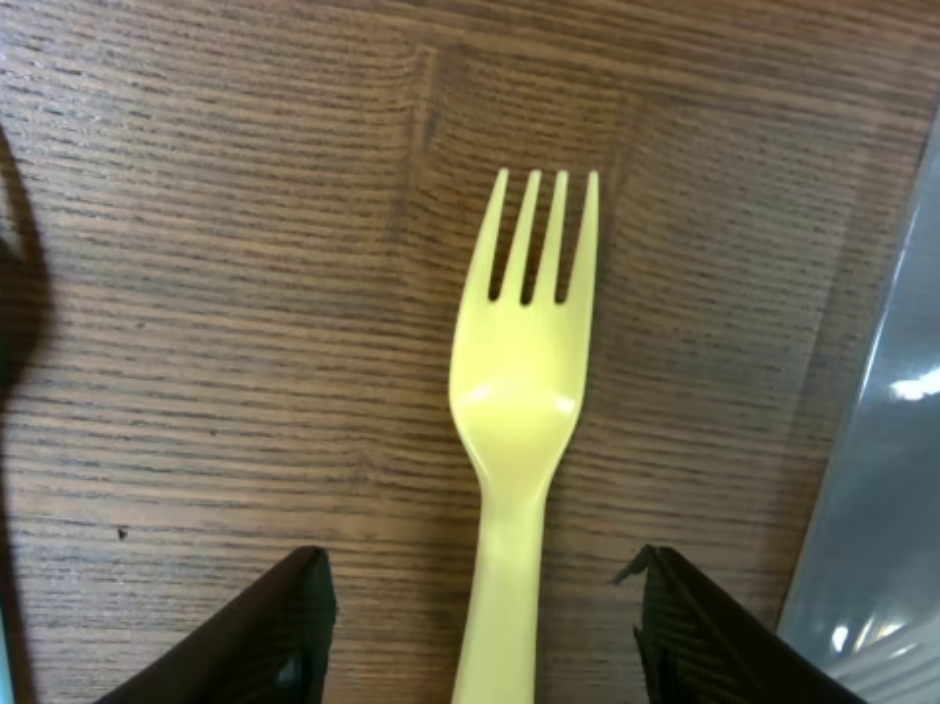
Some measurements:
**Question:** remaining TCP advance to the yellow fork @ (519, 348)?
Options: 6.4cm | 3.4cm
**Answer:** 3.4cm

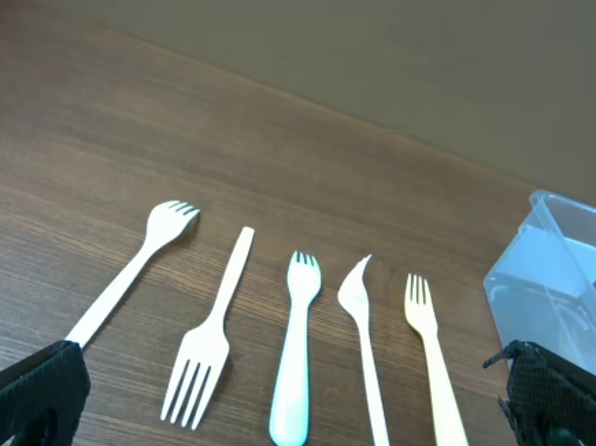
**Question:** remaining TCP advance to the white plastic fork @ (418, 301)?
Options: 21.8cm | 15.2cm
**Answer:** 21.8cm

